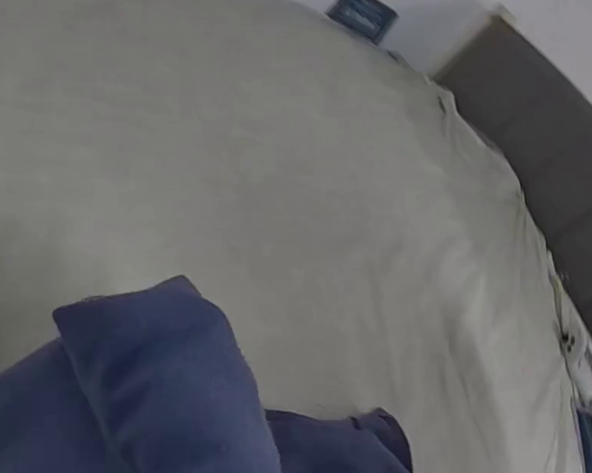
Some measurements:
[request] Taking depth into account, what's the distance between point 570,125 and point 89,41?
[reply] I'd say 0.934 metres.
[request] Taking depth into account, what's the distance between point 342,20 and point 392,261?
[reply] I'd say 0.912 metres.
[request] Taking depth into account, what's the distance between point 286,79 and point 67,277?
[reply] I'd say 0.477 metres.
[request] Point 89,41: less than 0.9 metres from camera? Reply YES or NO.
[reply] YES
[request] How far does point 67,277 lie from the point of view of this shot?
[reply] 0.258 metres, roughly.
